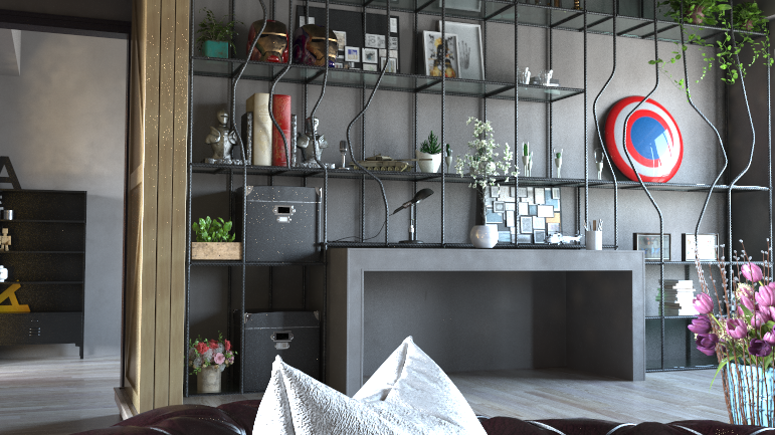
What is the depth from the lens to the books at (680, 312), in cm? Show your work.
Opposite edges: (663, 312), (697, 312)
Real size across the view ≈ 26.2 cm
Apparent size = 697 - 663 = 34 px
Focal length ≈ 890 px
Distance = focal length × real size / apparent size = 890 × 26.2 / 34 = 685.8 cm
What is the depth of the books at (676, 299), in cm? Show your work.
Opposite edges: (654, 297), (695, 297)
Real size across the view ≈ 31.1 cm
Apparent size = 695 - 654 = 41 px
Distance = focal length × real size / apparent size = 890 × 31.1 / 41 = 675.1 cm
